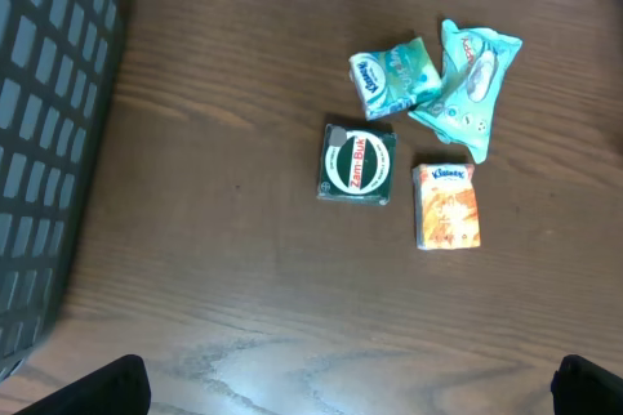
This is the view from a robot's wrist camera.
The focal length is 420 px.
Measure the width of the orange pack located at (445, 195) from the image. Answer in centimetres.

approximately 5.1 cm

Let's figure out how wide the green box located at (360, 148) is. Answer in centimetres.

approximately 6.0 cm

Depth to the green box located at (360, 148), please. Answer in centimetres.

approximately 36.2 cm

